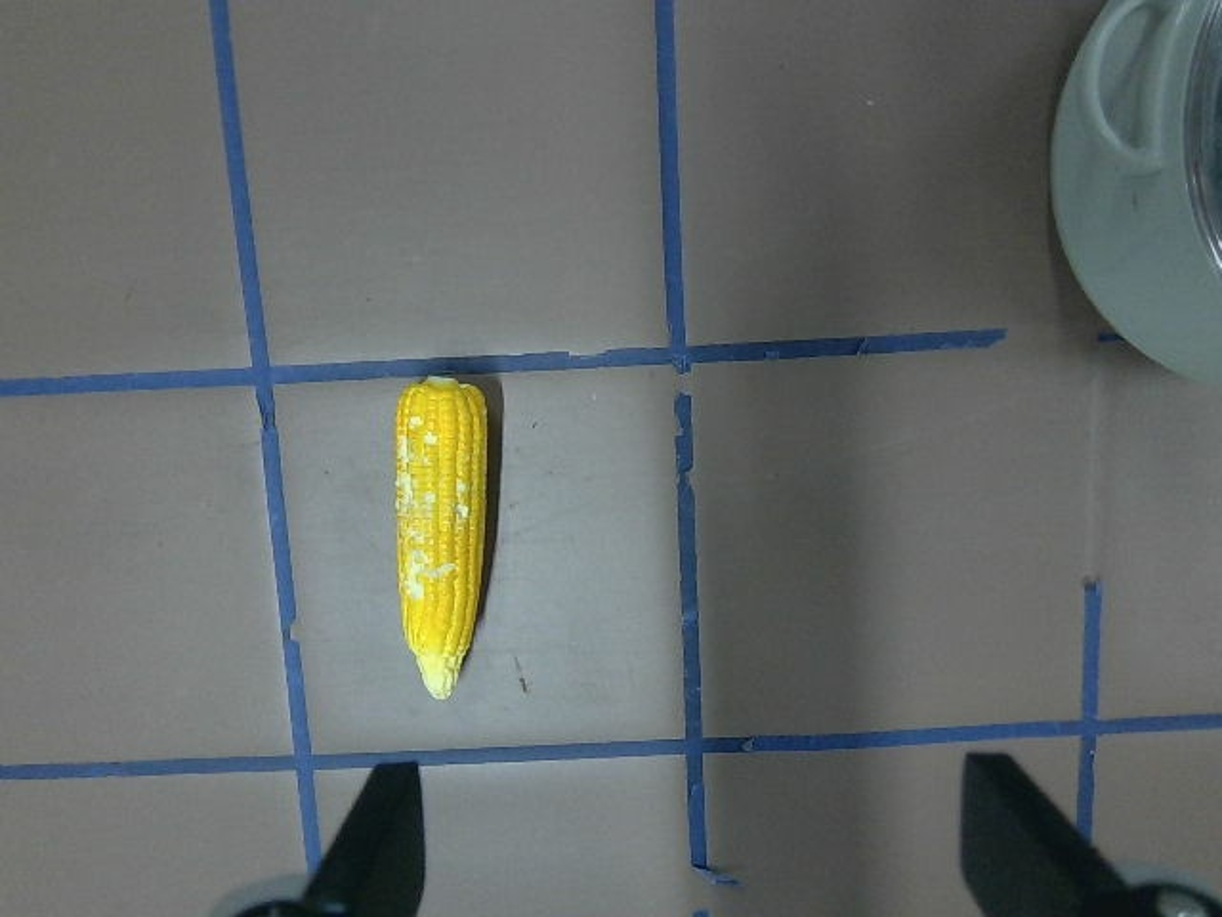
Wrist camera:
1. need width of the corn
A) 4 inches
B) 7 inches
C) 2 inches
C
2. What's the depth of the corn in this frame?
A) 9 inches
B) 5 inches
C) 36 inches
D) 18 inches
D
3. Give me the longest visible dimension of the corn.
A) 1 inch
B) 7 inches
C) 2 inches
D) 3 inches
B
